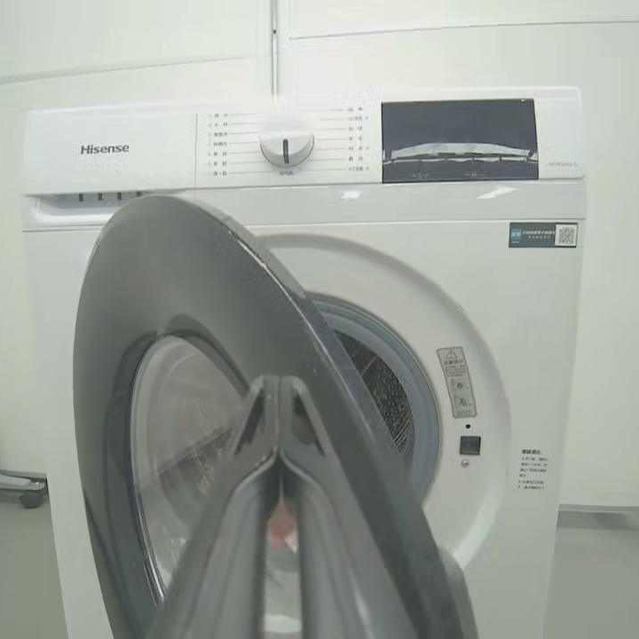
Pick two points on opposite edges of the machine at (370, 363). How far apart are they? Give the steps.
Real span ≈ 51.7 cm
Opposite edges: (39, 363), (572, 363)
Span in the image = 572 - 39 = 533 px
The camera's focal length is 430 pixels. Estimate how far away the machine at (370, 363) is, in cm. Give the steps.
Depth = focal length * real span / span in the image = 430 * 51.7 / 533 = 41.7 cm
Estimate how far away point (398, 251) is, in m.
0.391
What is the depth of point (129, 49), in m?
0.911
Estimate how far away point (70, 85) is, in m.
0.939
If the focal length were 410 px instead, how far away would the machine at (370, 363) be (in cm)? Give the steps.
Depth = focal length * real span / span in the image = 410 * 51.7 / 533 = 39.8 cm
